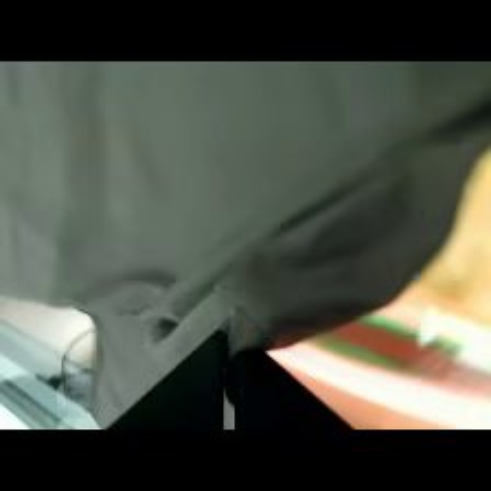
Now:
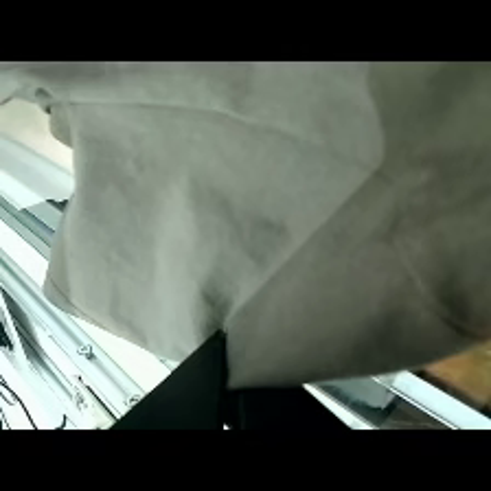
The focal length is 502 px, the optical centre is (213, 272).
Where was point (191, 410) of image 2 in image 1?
on the gripper
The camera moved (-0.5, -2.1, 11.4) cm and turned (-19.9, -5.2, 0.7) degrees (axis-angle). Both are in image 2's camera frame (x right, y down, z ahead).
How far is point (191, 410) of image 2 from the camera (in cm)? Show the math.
In image 1: it moves with the camera, so can't triangulate
Estimated depth ≈ 10.9 cm
